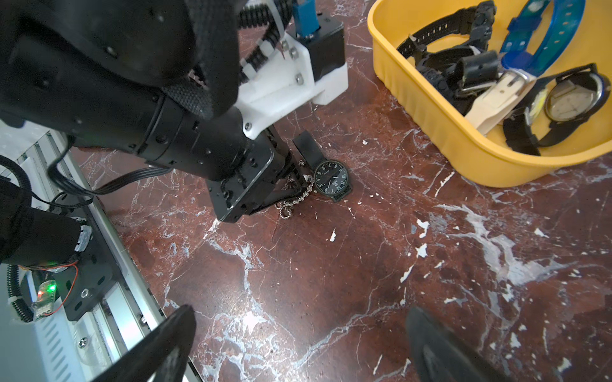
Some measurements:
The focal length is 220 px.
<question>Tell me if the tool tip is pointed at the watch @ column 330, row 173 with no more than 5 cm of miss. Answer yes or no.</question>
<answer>Yes.</answer>
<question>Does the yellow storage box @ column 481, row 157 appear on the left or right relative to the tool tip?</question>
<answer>To line up with the yellow storage box, the gripper must shift right.</answer>
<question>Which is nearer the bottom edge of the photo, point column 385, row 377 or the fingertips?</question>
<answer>Point column 385, row 377 is nearer the bottom of the photo than the fingertips.</answer>
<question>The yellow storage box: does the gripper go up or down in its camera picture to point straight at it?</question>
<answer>Pointing the TCP at the yellow storage box means moving it in the image up.</answer>
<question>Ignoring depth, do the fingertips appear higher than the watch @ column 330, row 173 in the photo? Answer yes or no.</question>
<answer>No.</answer>
